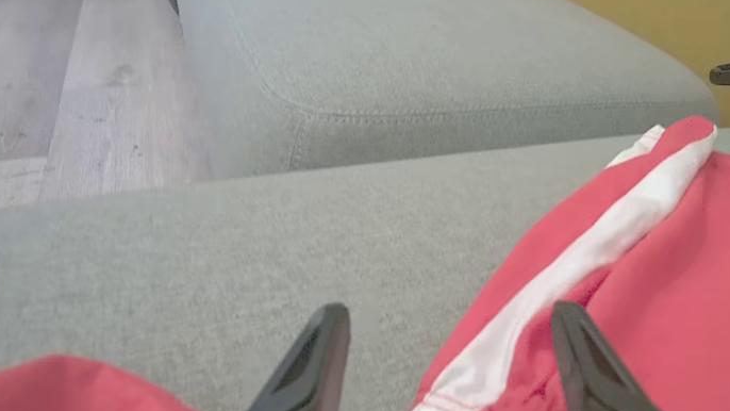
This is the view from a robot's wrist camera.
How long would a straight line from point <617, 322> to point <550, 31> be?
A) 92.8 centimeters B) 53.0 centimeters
B) 53.0 centimeters
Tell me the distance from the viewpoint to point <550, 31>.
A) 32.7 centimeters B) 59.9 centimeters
B) 59.9 centimeters
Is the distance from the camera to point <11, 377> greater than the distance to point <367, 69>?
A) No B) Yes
A) No
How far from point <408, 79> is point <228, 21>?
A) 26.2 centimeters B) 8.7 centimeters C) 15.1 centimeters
A) 26.2 centimeters
